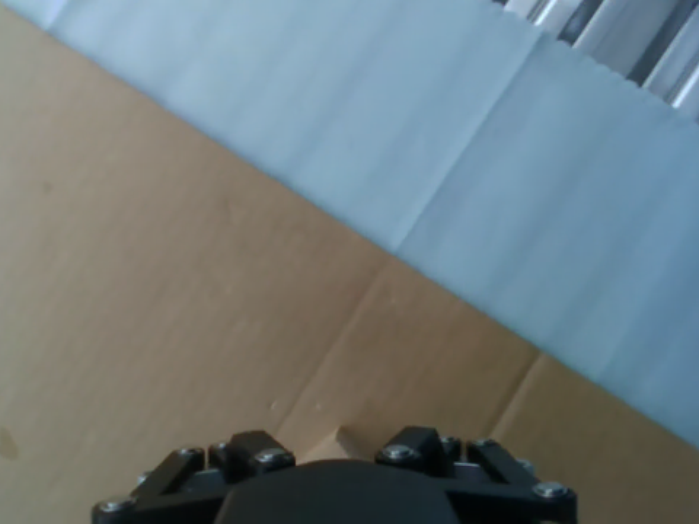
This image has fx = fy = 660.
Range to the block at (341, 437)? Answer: ~0.311 m
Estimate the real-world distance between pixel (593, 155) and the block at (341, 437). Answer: ~0.185 m
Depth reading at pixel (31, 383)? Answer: ~0.333 m
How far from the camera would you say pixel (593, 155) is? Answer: ~0.326 m
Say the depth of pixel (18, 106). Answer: ~0.338 m
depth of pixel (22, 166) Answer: ~0.337 m
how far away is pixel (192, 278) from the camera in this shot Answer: ~0.330 m
